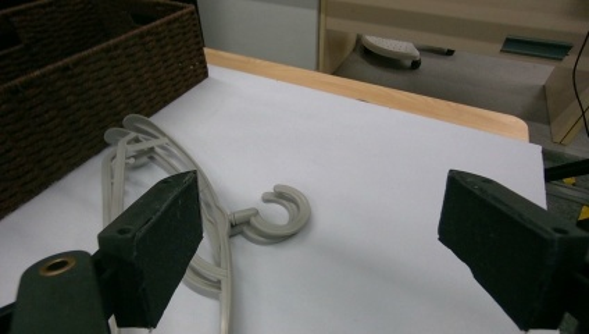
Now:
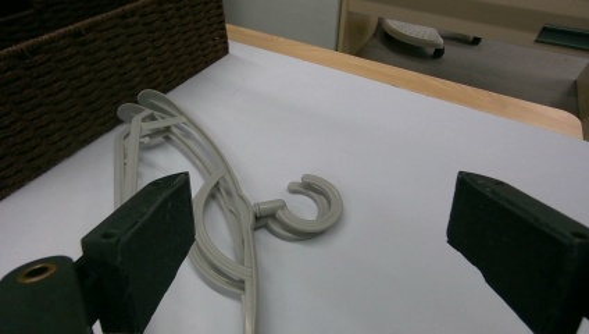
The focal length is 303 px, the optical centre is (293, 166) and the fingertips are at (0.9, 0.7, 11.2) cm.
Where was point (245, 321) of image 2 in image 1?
[222, 316]
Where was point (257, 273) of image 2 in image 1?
[232, 273]
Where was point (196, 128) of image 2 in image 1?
[178, 148]
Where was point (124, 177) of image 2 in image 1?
[111, 196]
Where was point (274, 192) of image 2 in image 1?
[249, 202]
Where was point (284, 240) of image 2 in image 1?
[257, 244]
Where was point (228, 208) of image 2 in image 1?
[207, 218]
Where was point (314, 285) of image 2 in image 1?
[285, 282]
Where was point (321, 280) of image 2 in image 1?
[291, 277]
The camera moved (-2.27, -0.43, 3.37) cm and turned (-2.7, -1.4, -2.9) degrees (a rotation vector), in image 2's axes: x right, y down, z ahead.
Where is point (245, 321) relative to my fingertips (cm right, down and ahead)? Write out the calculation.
In image 1: (222, 316)
Lens distortion: small
Without the rotation = (222, 316) rotated by (2.7, 1.4, 2.9) degrees = (224, 294)
Shift in y = 294 - 321 = -27 px
Pixels from centre = 294 - 166 = 128 px
Depth = (focal length × move down - pixels from centre × move ahead) / shift = (303 × (-0.43) - 128 × 3.37) / (-27) = (-130.29 - 431.36) / (-27) = -561.65 / (-27) = 20.8 cm
Right of the camera = (x - centre x) × depth / focal length = (245 - 293) × 20.8 / 303 = -3.3 cm
Down from the camera = (y - centre y) × depth / focal length = (321 - 166) × 20.8 / 303 = 10.6 cm
Offset = (right, down, depth) - fingertips = (-3.3, 10.6, 20.8) - (0.9, 0.7, 11.2) = (-4.2, 9.9, 9.6) cm
Is that point where the fingertips would close? no
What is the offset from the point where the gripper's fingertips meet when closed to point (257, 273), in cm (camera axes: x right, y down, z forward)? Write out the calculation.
In image 1: (232, 273)
Lens distortion: small
Without the rotation = (232, 273) rotated by (2.7, 1.4, 2.9) degrees = (236, 254)
Shift in x = 236 - 257 = -21 px
Pixels from centre = 236 - 293 = -57 px
Depth = (focal length × move right - pixels from centre × move ahead) / shift = (303 × (-2.27) - (-57) × 3.37) / (-21) = (-687.81 - (-192.09)) / (-21) = -495.72 / (-21) = 23.6 cm
Right of the camera = (x - centre x) × depth / focal length = (257 - 293) × 23.6 / 303 = -2.8 cm
Down from the camera = (y - centre y) × depth / focal length = (273 - 166) × 23.6 / 303 = 8.3 cm
Offset = (right, down, depth) - fingertips = (-2.8, 8.3, 23.6) - (0.9, 0.7, 11.2) = (-3.7, 7.6, 12.4) cm
Is that point where the fingertips would close? no
